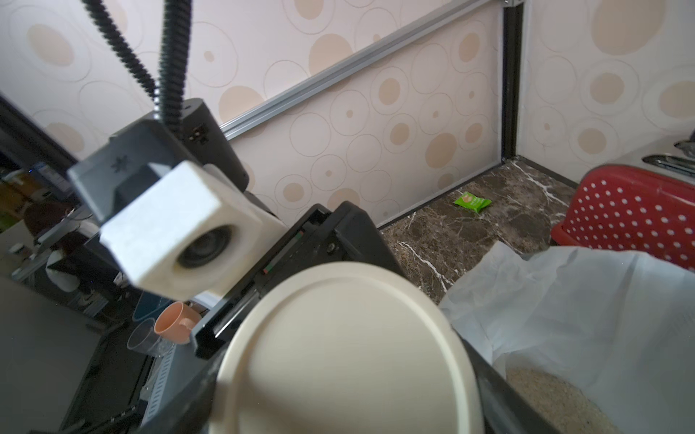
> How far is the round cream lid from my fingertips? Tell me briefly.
Measured from the fingertips, the round cream lid is 2.1 centimeters away.
